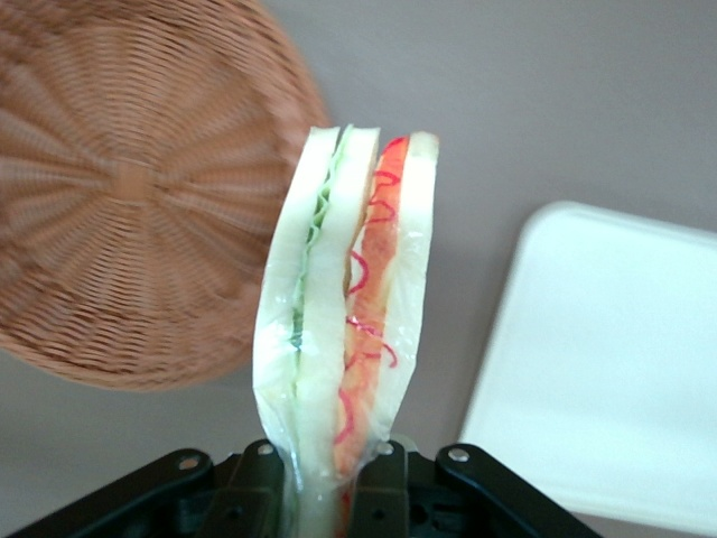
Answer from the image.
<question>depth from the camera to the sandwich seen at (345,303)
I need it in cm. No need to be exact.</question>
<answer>Around 12 cm.</answer>
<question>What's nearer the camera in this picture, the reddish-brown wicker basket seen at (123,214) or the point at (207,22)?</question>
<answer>The point at (207,22) sits closer.</answer>
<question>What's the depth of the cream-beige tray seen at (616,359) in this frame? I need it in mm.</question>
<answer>It's about 366 mm away.</answer>
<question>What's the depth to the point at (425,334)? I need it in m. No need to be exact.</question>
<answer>Close to 0.36 m.</answer>
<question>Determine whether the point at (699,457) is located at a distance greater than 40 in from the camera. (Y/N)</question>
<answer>N</answer>
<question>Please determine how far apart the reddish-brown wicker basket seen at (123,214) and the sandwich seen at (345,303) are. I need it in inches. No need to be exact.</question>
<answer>Roughly 11 in.</answer>
